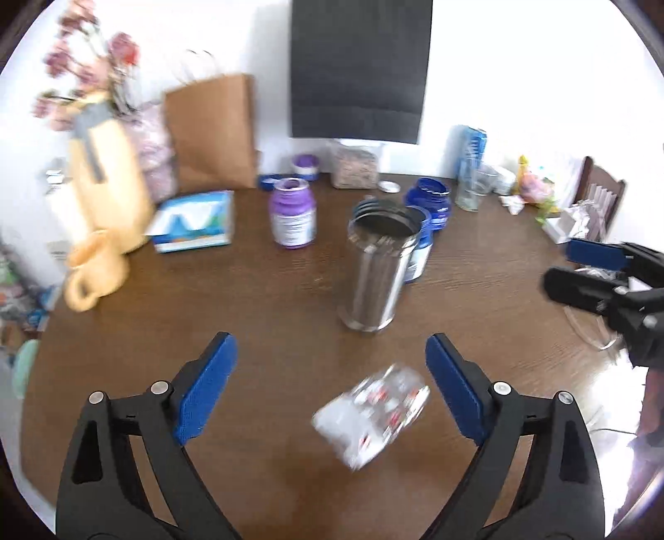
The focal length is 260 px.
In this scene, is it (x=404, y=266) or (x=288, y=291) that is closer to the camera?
(x=404, y=266)

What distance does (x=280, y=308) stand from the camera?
0.324m

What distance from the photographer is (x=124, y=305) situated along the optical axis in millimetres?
306

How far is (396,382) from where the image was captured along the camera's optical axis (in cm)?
19.9

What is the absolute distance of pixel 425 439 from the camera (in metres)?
0.208

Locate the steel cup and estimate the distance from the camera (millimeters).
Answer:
[376, 266], 225 millimeters

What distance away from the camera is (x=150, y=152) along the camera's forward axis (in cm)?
42.0

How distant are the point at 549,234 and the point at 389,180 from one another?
17.96 inches

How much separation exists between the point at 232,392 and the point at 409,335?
0.220 meters

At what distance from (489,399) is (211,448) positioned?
10.21 inches

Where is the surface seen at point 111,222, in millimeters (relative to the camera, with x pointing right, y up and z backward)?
(-392, 79, -330)

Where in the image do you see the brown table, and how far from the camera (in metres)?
(249, 299), 0.331 metres

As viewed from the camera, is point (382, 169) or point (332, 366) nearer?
point (332, 366)

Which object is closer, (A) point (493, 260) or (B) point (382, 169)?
(A) point (493, 260)

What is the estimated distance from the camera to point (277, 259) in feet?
1.271

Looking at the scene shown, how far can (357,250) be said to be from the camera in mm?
223

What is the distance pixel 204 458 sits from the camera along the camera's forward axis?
0.599 ft

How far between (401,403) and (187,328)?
271 mm

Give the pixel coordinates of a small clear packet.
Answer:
(374,416)

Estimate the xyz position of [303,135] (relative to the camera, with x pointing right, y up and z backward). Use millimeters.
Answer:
(-49, 244, -433)
